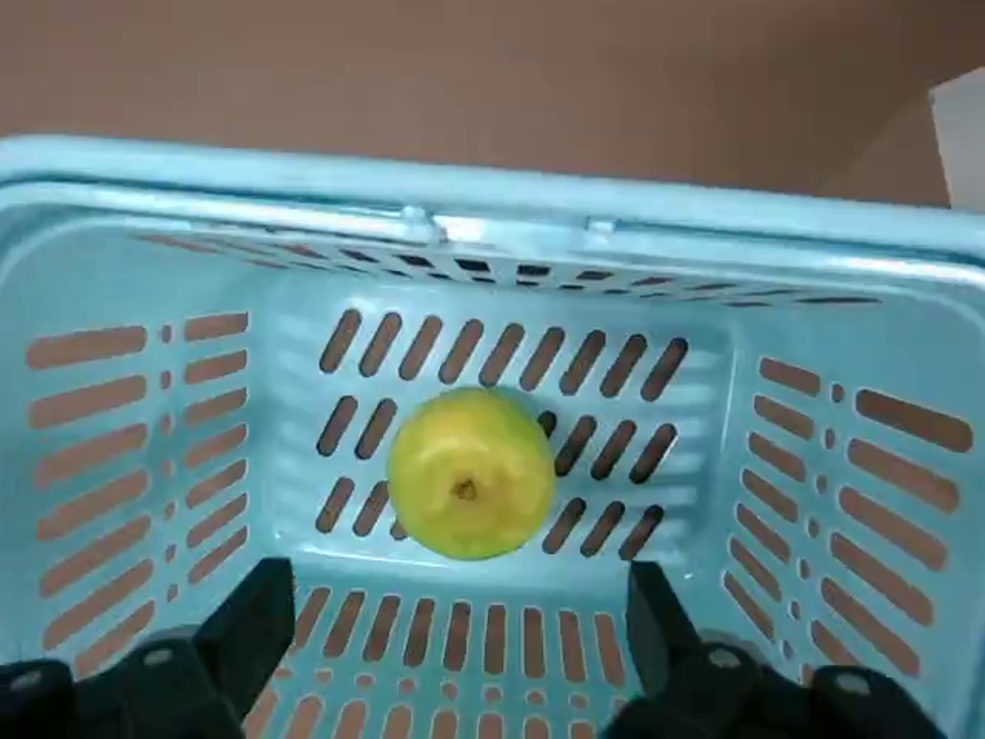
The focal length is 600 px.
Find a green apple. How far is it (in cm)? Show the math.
Position in the image: (468, 471)
Opposite edges: (472, 388), (472, 559)
Span in the image = 559 - 388 = 171 px
True span ~ 8.0 cm
Depth = focal length * true span / span in the image = 600 * 8.0 / 171 = 28.1 cm
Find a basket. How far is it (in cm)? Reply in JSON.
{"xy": [862, 494], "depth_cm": 22.0}
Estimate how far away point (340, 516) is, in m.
0.340
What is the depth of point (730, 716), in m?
0.084
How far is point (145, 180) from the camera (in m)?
0.140
